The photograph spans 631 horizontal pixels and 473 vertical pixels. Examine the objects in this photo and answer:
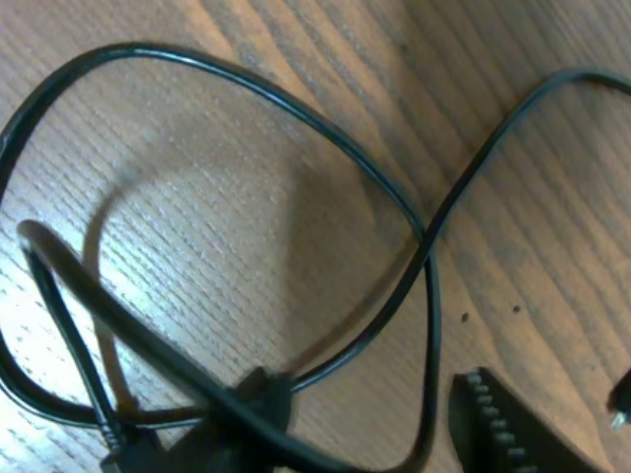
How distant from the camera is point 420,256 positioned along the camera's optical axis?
0.17 m

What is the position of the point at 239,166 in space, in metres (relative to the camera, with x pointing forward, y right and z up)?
(0.155, -0.024, 0.023)

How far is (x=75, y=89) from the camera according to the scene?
147 mm

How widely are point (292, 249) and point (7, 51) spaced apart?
10.0 centimetres

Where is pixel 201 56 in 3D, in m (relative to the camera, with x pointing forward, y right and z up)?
(0.150, -0.035, 0.056)

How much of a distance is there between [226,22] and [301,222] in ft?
0.22

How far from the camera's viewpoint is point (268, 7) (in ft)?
0.49

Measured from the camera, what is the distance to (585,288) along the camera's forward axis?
7.02 inches

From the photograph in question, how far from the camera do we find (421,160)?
0.16m

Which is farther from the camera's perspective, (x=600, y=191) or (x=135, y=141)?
(x=600, y=191)

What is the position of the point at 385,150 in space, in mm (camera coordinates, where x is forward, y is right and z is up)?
(161, 25, 30)

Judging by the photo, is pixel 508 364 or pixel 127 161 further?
pixel 508 364

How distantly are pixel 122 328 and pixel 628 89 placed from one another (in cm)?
20.4

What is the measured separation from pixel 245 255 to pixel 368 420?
0.08 meters

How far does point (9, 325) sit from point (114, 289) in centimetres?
3.1

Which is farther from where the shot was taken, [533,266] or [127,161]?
[533,266]

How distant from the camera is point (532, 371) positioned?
0.586 feet

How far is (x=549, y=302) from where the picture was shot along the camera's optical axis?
0.580 ft

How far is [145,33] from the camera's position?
147 mm

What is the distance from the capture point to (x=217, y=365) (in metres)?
0.16

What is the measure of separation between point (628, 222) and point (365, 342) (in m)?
0.12
